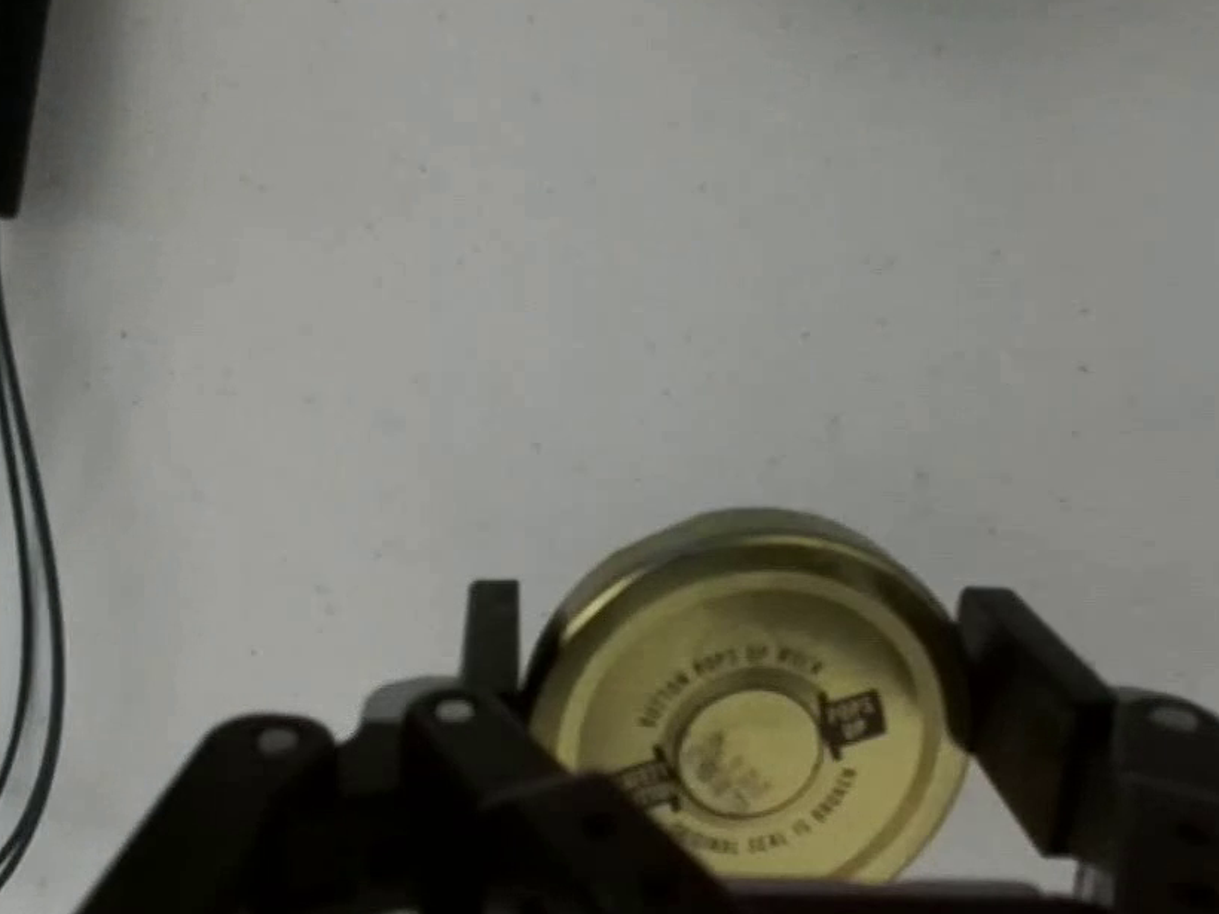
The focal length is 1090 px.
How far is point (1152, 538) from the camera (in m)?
0.219
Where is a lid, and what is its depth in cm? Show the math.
Location: (749, 721)
Endpoints: (598, 567), (946, 816)
Apparent size = √((946 - 598)² + (816 - 567)²) = 428 px
Real size ≈ 6.5 cm
Depth = focal length · real size / apparent size = 1090 · 6.5 / 428 = 16.6 cm
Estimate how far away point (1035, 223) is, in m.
0.211
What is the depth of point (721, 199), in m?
0.212
